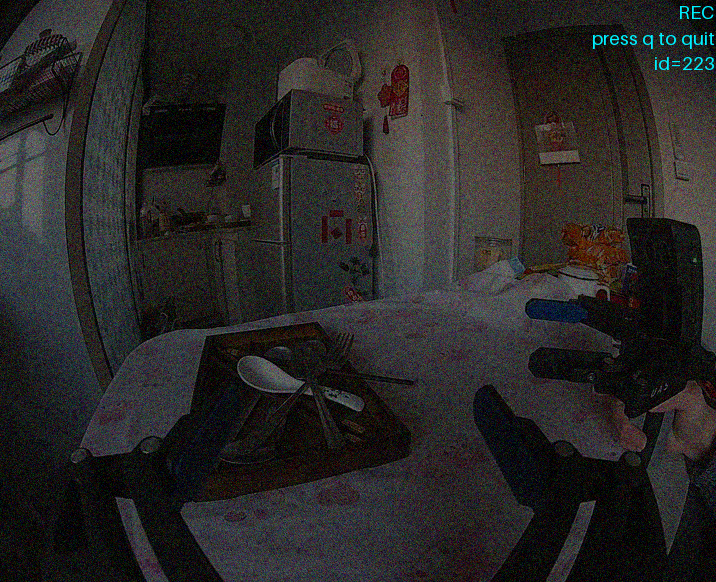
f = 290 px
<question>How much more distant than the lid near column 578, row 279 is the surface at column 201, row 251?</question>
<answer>Approximately 149.4 cm.</answer>
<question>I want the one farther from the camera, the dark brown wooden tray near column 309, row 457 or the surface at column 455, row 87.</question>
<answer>The surface at column 455, row 87.</answer>
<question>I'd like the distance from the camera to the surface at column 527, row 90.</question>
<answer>Approximately 120.0 cm.</answer>
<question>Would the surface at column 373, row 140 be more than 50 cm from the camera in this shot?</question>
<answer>Yes.</answer>
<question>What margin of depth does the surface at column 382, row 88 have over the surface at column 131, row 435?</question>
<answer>Approximately 82.2 cm.</answer>
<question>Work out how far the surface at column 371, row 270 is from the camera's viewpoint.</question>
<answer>Approximately 120.9 cm.</answer>
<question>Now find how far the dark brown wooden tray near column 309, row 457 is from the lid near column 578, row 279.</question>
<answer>Approximately 53.0 cm.</answer>
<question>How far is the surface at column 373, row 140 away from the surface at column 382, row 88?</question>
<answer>Approximately 24.8 cm.</answer>
